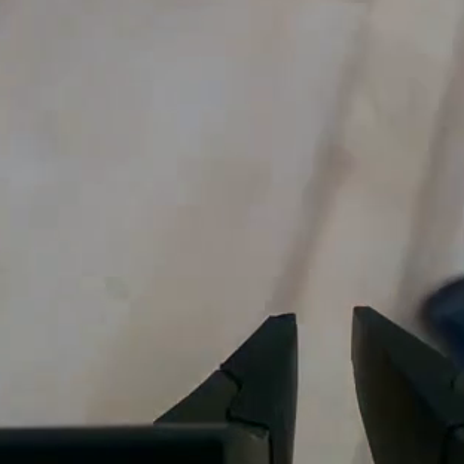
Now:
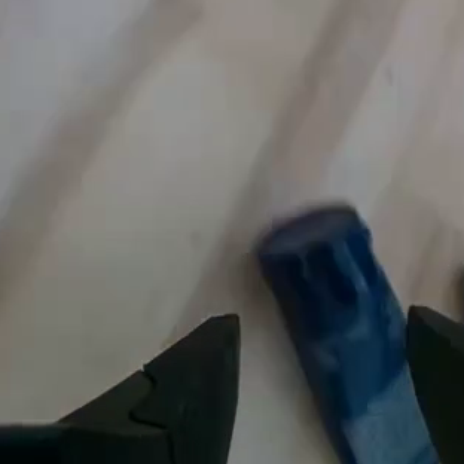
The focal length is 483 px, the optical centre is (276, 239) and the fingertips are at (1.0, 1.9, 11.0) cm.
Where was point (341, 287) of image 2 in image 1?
out of view
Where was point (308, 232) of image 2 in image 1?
[451, 298]
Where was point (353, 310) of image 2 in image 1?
out of view
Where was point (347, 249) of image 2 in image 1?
out of view
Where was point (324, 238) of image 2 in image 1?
out of view
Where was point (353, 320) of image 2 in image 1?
out of view
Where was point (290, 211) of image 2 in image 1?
[435, 285]
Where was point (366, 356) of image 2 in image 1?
out of view
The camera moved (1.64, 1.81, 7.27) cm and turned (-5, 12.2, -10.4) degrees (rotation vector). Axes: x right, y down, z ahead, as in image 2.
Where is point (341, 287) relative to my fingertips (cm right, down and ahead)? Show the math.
Same point in image 1: out of view, so can't triangulate
Depth ≈ 12.6 cm
Right of the camera = (x - centre x) · depth / focal length = (341 - 276) · 12.6 / 483 = 1.7 cm
Down from the camera = (y - centre y) · depth / focal length = (287 - 239) · 12.6 / 483 = 1.3 cm
From the fingertips = (right, down, depth) - fingertips = (1.7, 1.3, 12.6) - (1.0, 1.9, 11.0) = (0.7, -0.6, 1.6) cm
Is that point where the fingertips would close? no
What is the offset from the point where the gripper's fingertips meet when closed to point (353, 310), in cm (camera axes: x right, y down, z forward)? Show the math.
Same point in image 1: out of view, so can't triangulate
Depth ≈ 12.8 cm
Right of the camera = (x - centre x) · depth / focal length = (353 - 276) · 12.8 / 483 = 2.0 cm
Down from the camera = (y - centre y) · depth / focal length = (310 - 239) · 12.8 / 483 = 1.9 cm
From the fingertips = (right, down, depth) - fingertips = (2.0, 1.9, 12.8) - (1.0, 1.9, 11.0) = (1.0, 0.0, 1.8) cm
Is that point where the fingertips would close? no
